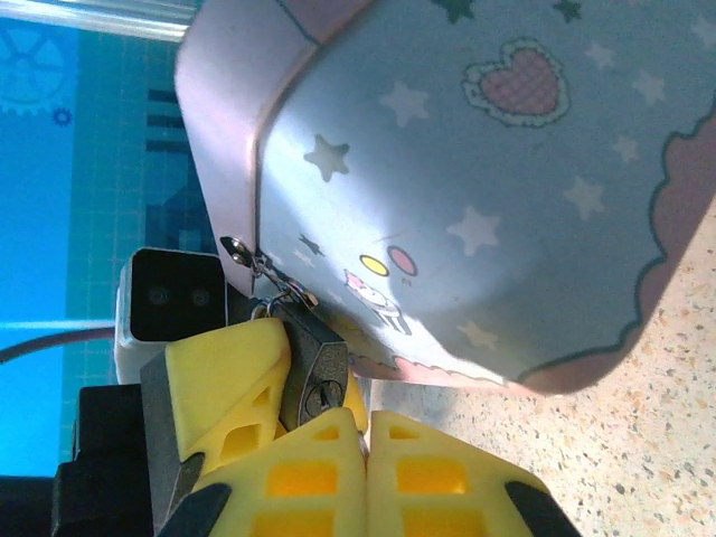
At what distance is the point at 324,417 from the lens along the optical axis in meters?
0.09

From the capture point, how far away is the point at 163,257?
0.20 m

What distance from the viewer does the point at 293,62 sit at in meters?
0.06

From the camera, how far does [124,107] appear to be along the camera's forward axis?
722 millimetres

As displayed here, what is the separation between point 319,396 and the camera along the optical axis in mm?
118

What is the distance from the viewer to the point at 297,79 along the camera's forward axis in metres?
0.06

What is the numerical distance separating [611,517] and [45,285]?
2.571ft

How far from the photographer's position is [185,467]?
0.10 m

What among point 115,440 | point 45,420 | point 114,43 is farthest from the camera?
point 114,43

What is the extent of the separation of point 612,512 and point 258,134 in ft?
0.58

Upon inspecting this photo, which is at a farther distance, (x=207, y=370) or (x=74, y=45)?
(x=74, y=45)

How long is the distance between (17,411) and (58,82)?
0.52 meters

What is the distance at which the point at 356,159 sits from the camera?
0.204 ft

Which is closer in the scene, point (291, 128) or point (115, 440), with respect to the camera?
point (291, 128)

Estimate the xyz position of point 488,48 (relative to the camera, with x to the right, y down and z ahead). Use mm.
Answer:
(18, -31, 60)

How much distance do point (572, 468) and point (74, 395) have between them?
2.402ft

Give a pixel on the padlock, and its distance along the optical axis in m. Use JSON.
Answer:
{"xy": [317, 364], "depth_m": 0.114}

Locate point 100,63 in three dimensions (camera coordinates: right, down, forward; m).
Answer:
(-0.432, -0.341, 0.717)
